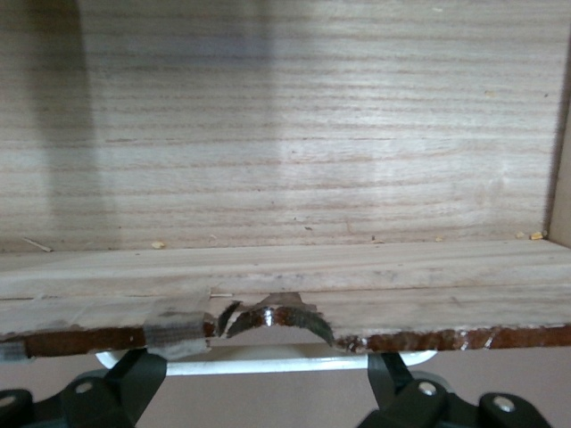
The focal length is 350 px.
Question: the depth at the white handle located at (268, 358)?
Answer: around 18.5 cm

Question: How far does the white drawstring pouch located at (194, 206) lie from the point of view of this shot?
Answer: I can't see the white drawstring pouch here.

